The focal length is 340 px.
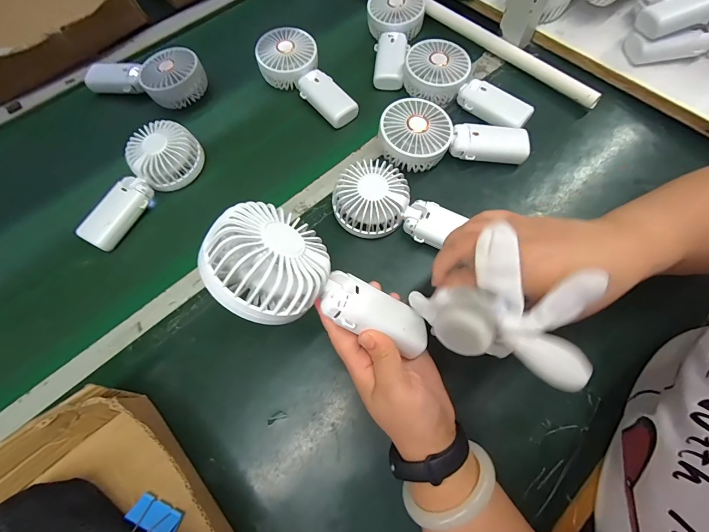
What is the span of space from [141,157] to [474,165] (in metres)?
0.415

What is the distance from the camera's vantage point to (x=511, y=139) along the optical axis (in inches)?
16.31

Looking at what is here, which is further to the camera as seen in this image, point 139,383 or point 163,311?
point 163,311

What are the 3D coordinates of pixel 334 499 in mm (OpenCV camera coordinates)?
(-19, 211, 305)

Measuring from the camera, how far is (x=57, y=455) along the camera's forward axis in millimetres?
308

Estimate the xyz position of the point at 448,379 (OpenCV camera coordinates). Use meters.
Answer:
(0.096, 0.116, 0.344)

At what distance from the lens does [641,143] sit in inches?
17.51

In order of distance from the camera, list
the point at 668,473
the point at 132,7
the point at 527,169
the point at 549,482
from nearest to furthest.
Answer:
the point at 668,473 < the point at 549,482 < the point at 527,169 < the point at 132,7

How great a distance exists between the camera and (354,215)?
377 mm

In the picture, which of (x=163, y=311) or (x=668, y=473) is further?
(x=163, y=311)

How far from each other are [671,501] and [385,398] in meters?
0.170

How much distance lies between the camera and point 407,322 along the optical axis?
0.272 metres

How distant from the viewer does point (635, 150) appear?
1.441 ft

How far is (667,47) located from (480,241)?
1.504ft

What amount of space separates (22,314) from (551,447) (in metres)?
0.594

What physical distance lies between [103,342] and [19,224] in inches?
7.73

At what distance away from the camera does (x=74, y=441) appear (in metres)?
0.312

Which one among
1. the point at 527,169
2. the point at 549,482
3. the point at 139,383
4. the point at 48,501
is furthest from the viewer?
the point at 527,169

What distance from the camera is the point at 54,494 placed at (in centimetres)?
27.2

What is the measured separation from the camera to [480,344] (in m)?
0.241

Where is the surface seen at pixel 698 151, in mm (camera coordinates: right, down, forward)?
(442, -147, 432)

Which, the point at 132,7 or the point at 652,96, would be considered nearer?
the point at 652,96

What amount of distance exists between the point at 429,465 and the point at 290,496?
0.472 ft
